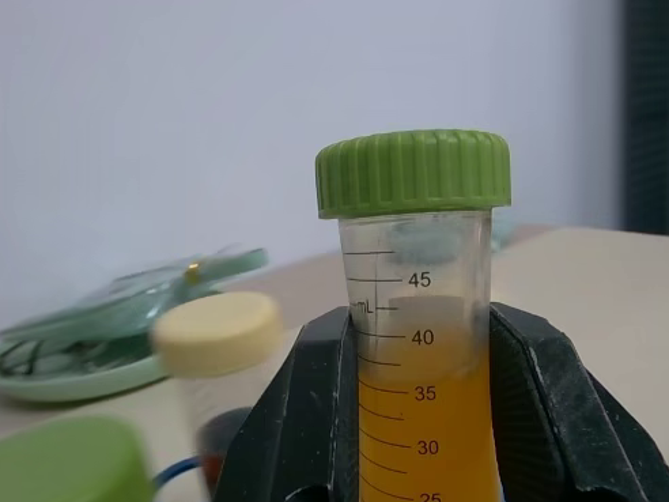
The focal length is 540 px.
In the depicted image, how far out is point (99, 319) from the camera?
0.405 metres

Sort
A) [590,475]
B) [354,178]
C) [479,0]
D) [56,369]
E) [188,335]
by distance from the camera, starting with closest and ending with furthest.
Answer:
[590,475] → [354,178] → [188,335] → [56,369] → [479,0]

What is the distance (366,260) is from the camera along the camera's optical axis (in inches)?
3.49

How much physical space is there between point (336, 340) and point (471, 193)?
0.098 feet

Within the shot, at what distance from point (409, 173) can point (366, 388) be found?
38mm

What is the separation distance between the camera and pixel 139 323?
41.5 cm

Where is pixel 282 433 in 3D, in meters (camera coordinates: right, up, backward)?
(-0.006, -0.022, -0.064)

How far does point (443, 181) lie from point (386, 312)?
0.078ft

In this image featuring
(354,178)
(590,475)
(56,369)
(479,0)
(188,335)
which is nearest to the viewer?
(590,475)

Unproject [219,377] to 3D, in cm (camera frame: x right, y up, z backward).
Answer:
(-3.0, -3.4, -14.3)

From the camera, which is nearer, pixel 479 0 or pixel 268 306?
pixel 268 306

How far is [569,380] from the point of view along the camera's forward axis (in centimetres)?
6.6

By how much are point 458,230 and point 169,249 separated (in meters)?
0.543

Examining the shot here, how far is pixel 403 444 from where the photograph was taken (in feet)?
0.290

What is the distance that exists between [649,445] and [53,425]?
9.7 cm

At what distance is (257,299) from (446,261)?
0.084 metres

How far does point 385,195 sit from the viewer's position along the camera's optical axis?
80 millimetres

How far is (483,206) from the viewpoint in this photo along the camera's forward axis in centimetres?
8.2

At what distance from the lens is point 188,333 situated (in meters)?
0.141

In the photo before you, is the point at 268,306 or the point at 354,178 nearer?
the point at 354,178

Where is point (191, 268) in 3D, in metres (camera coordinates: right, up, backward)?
(-0.115, -0.015, -0.440)

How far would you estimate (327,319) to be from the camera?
95mm

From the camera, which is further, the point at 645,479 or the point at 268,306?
the point at 268,306
